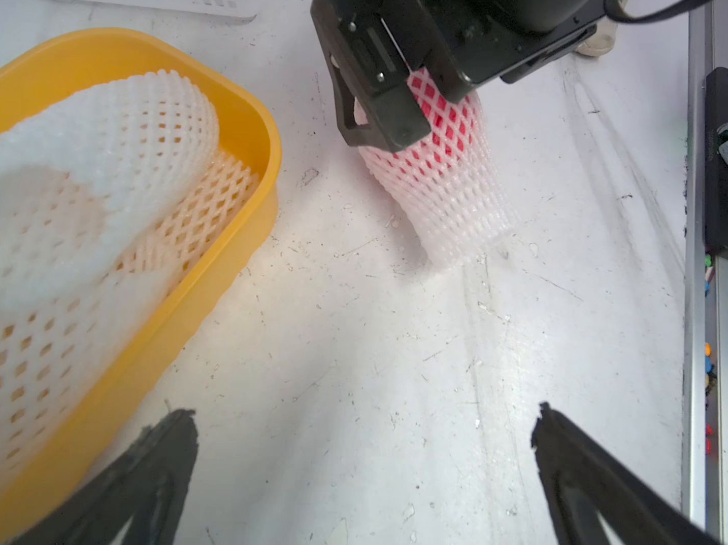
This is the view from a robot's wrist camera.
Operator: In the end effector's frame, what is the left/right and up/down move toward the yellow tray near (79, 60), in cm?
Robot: Left 17.6 cm, up 8.4 cm.
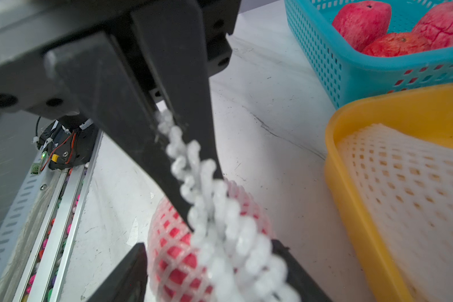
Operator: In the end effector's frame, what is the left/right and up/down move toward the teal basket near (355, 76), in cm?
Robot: Right 14.1 cm, up 5.8 cm.
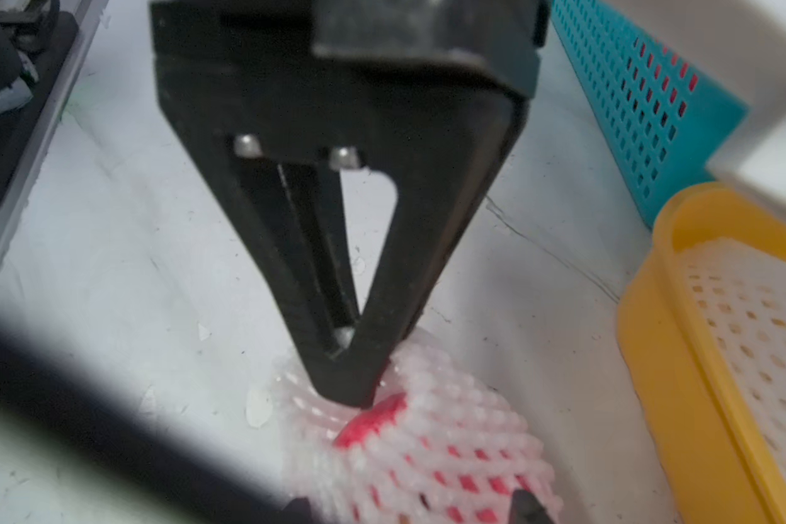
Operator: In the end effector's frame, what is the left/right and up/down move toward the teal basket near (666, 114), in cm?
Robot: Right 13.9 cm, up 5.8 cm.
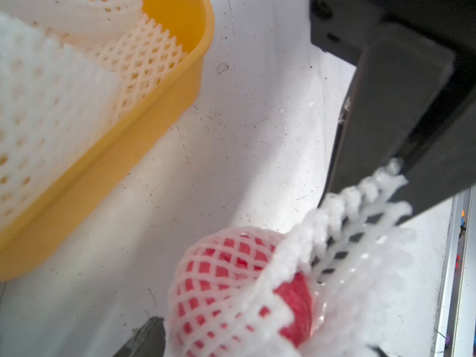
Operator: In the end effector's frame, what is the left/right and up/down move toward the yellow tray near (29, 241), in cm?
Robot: Left 11.8 cm, up 1.6 cm.
